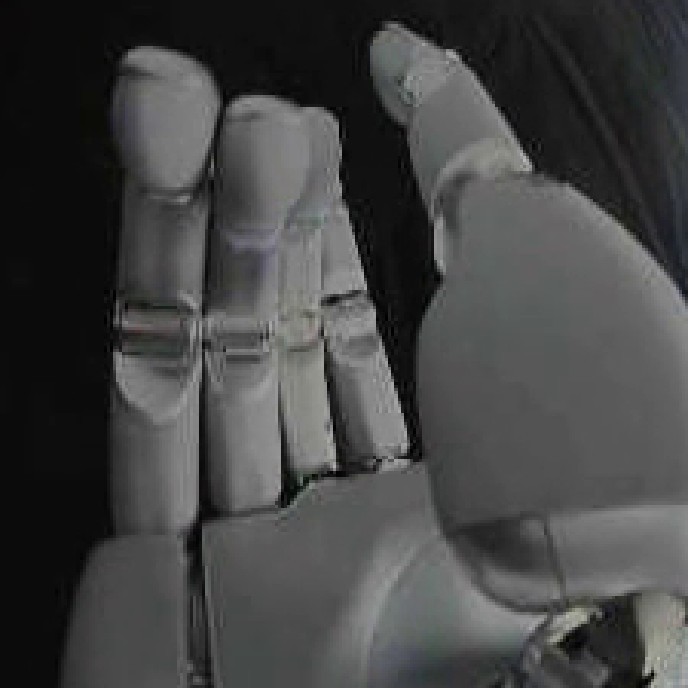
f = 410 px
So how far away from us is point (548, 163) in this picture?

865 millimeters

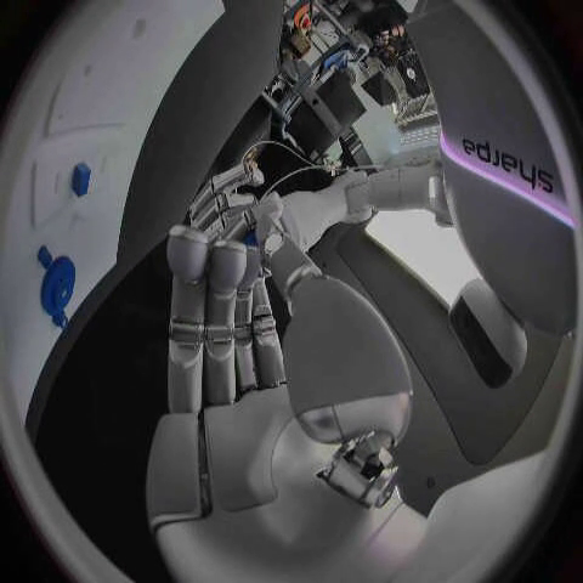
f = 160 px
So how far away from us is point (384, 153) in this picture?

2123 millimeters

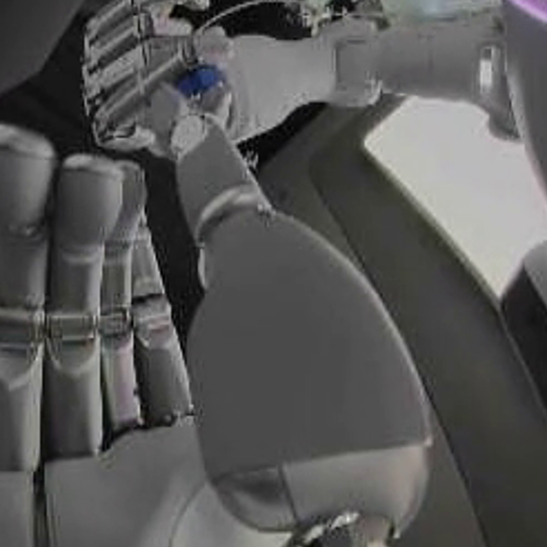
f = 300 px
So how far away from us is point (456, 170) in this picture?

1735 millimeters

